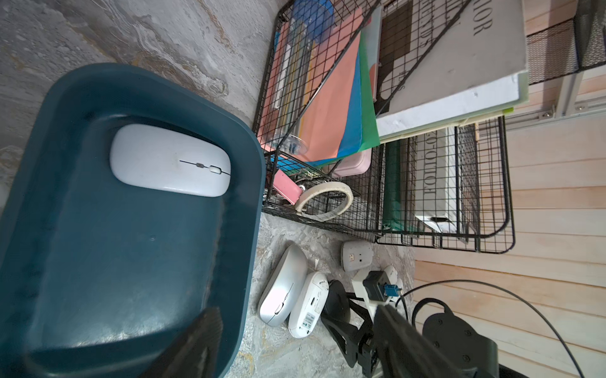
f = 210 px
Q1. Figure out whether pixel (148, 201) or pixel (313, 208) is nearer the camera.
A1. Pixel (148, 201).

Q2. how far away is pixel (495, 92) from the camera in this shot
A2. About 19.8 cm.

Q3. what's the real distance pixel (495, 92) to pixel (111, 109)
A3. About 35.1 cm.

Q4. Distance between pixel (424, 120) and pixel (313, 208) please
A4. About 20.7 cm.

Q5. How do pixel (223, 113) and pixel (424, 120) compare, which is closer to the camera?
A5. Pixel (223, 113).

Q6. How far into the scene is pixel (537, 309), counting from the camera?
A6. About 56.4 cm.

Q7. In this picture, how far from the camera is pixel (111, 109)?
A7. About 18.7 cm.

